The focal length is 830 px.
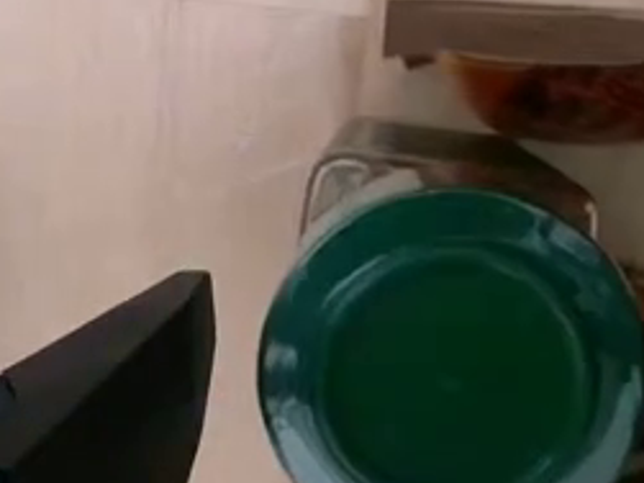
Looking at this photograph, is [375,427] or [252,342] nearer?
[375,427]

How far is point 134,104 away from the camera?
196 mm

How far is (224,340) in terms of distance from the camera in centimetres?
20.6

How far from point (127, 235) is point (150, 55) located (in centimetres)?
4.3

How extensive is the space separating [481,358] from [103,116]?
0.135m

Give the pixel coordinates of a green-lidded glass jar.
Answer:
[452,373]

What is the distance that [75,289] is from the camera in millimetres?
206

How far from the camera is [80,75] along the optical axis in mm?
196

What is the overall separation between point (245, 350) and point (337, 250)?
12.2 centimetres

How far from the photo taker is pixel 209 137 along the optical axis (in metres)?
0.197

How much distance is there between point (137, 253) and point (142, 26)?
54mm

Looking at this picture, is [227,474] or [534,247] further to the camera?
[227,474]

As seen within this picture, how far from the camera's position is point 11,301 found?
20.8 centimetres

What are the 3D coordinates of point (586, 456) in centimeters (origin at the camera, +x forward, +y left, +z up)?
(9.0, -2.8, -2.3)

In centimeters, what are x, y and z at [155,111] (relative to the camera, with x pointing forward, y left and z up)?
(19.6, 3.9, 3.1)

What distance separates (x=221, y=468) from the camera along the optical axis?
21.3 cm

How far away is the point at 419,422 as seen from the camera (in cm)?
9.0

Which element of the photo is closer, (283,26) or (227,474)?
(283,26)
